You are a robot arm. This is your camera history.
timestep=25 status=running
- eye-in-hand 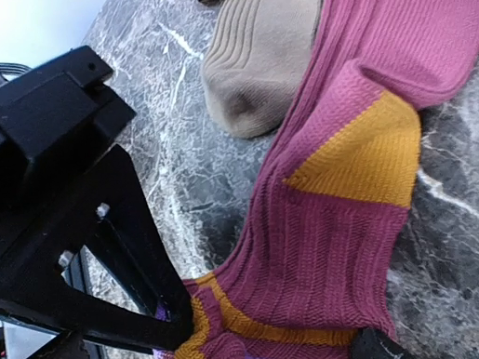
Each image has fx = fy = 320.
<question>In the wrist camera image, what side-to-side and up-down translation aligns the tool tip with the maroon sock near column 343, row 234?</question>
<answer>4.0 centimetres to the right; 3.0 centimetres up</answer>
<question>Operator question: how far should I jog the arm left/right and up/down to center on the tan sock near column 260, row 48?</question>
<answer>1.9 centimetres to the right; 8.6 centimetres up</answer>
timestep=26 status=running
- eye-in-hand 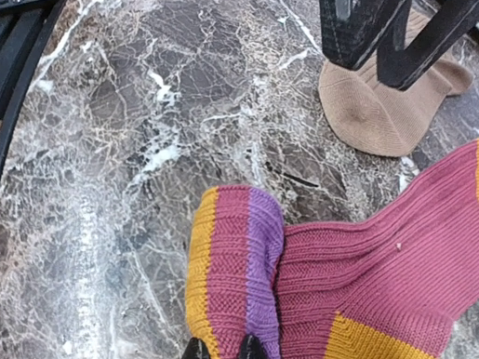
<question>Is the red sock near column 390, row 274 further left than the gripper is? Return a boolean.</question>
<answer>false</answer>
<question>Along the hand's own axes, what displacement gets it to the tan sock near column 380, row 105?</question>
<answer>8.6 centimetres to the right; 6.1 centimetres up; 9.9 centimetres forward</answer>
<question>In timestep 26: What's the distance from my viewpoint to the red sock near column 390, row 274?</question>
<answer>11.6 centimetres</answer>
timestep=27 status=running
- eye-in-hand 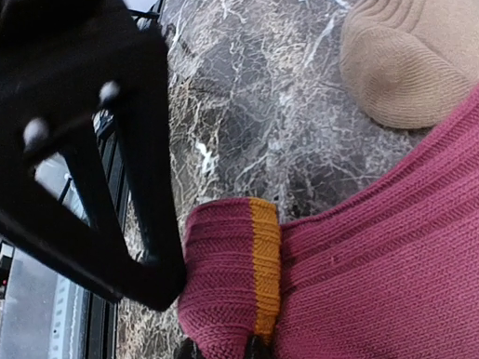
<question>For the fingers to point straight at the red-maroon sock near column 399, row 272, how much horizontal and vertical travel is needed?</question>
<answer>4.6 centimetres to the right; 3.6 centimetres up</answer>
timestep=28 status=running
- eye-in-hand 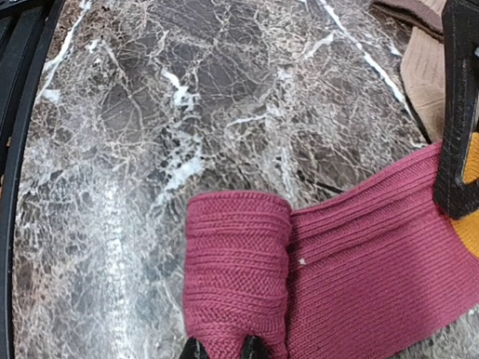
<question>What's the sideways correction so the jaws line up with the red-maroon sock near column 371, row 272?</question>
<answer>5.6 centimetres to the right</answer>
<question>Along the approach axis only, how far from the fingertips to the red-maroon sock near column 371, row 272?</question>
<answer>2.3 centimetres</answer>
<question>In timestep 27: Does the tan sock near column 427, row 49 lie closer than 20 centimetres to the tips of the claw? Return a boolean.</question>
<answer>true</answer>
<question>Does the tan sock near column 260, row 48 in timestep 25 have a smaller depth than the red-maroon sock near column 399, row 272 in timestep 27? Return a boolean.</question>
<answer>false</answer>
